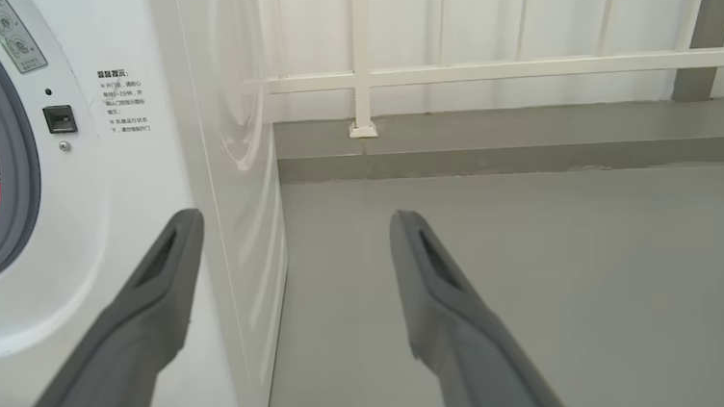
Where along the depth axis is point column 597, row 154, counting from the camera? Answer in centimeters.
126.6
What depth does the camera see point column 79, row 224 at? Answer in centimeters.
38.1
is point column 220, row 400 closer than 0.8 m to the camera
yes
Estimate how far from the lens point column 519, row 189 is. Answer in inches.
47.8
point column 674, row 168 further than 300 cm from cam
no
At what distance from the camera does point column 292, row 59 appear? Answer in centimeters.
136.0
